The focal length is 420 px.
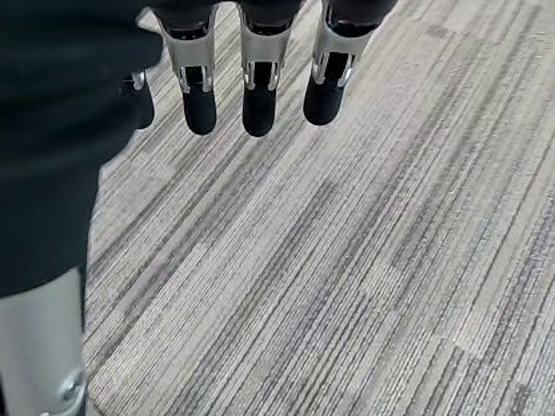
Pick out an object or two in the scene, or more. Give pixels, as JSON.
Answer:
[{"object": "striped grey carpet floor", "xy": [460, 216]}]

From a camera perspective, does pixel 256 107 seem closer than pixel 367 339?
Yes

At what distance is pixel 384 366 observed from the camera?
1.641 feet

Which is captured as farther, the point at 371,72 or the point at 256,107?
the point at 371,72

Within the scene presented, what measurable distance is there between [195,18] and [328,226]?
18.78 inches

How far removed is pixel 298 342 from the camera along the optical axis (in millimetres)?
510

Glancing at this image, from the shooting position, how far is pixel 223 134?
651 millimetres

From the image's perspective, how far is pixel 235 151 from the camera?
63.7 cm

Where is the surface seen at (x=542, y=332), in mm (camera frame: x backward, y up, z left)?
(-524, -145, -302)

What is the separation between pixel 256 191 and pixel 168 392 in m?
0.291

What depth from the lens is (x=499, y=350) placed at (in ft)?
1.681

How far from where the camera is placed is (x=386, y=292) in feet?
1.769

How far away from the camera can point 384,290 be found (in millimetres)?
541

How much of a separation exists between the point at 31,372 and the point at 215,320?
0.469 meters

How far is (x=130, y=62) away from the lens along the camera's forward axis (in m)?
0.061

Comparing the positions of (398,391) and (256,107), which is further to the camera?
(398,391)

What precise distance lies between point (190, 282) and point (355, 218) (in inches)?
9.40

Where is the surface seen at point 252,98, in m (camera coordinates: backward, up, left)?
(-0.190, 0.049, 0.011)
